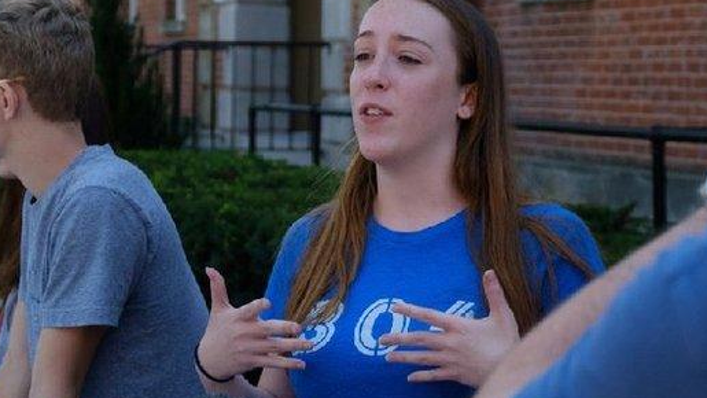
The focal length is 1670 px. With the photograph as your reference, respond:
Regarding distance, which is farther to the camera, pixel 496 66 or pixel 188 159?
pixel 188 159

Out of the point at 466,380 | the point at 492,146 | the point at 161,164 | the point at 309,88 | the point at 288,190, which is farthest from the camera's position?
the point at 309,88

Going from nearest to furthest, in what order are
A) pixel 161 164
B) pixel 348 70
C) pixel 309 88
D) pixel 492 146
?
1. pixel 492 146
2. pixel 161 164
3. pixel 348 70
4. pixel 309 88

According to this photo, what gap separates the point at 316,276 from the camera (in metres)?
3.20

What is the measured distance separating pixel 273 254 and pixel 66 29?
275 centimetres

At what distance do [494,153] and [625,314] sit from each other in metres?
1.88

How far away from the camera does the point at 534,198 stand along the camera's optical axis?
336 cm

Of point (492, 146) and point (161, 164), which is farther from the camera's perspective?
point (161, 164)

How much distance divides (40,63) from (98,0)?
554 inches

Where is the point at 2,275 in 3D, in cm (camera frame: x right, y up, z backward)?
(-88, -19, -416)

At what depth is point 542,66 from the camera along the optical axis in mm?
13176

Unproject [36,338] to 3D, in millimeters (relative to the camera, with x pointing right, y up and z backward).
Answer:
(-657, -289, -3436)

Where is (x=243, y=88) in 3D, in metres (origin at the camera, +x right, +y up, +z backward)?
(-1.26, 1.27, -19.24)

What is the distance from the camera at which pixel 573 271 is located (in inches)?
123

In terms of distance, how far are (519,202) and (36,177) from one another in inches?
42.3

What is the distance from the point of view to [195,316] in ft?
11.5

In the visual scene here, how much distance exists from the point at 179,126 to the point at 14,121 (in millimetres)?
13871

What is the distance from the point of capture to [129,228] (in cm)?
334

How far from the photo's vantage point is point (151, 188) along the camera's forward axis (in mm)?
3552

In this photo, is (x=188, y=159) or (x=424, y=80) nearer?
(x=424, y=80)

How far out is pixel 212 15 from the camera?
20562 millimetres

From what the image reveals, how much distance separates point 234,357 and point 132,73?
1403 centimetres

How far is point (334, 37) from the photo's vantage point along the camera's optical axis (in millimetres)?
15898
